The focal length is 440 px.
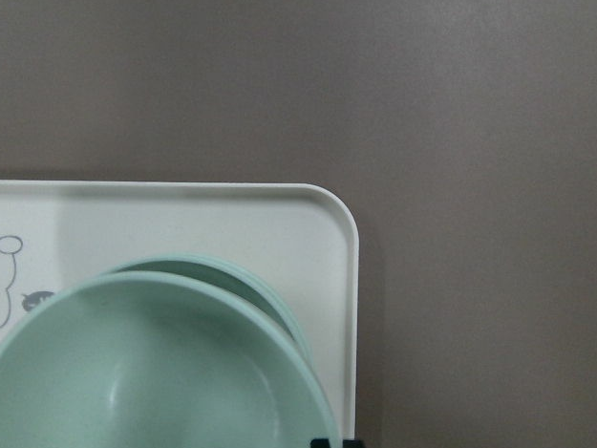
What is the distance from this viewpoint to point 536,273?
0.257 meters

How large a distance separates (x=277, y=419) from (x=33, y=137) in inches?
9.19

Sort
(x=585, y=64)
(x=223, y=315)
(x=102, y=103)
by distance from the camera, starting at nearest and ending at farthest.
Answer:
1. (x=223, y=315)
2. (x=585, y=64)
3. (x=102, y=103)

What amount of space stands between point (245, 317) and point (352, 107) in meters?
0.140

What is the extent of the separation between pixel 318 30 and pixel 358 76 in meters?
0.038

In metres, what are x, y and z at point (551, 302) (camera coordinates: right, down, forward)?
(0.147, 0.046, 0.256)

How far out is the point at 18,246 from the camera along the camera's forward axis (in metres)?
0.287

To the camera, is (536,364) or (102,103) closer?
(536,364)

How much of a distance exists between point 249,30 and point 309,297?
0.549 feet

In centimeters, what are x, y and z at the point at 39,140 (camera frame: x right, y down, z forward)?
(-16.8, -5.4, 28.6)

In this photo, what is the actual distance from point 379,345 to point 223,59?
199 mm

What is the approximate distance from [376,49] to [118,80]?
0.162 meters

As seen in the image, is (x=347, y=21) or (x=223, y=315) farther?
(x=347, y=21)

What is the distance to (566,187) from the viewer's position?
25.4cm

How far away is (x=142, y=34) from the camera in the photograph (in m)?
0.278

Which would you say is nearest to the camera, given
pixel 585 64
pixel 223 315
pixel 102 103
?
pixel 223 315

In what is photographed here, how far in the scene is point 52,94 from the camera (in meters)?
0.285

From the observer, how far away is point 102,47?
0.281 m

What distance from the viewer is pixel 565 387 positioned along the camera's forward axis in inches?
10.09

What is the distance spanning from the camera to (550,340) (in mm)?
257

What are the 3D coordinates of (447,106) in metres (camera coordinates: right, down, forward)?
(0.088, -0.069, 0.260)

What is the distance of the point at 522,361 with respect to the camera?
25.8 centimetres

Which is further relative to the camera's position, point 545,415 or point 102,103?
point 102,103
